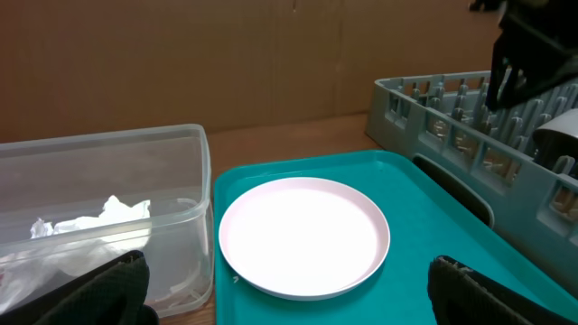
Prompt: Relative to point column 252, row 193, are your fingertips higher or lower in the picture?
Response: lower

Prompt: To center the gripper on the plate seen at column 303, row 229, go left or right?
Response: right

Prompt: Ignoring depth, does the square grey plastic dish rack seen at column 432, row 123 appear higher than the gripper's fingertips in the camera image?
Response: yes

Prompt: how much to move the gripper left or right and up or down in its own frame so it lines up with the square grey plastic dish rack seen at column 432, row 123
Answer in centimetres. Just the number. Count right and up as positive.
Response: (+21, -6)

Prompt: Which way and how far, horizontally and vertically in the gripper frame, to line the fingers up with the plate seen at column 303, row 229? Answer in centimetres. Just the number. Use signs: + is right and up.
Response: (+2, -15)

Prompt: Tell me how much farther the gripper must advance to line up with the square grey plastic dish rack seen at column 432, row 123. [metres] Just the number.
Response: 0.34

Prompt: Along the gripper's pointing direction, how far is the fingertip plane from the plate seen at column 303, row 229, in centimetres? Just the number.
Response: 20

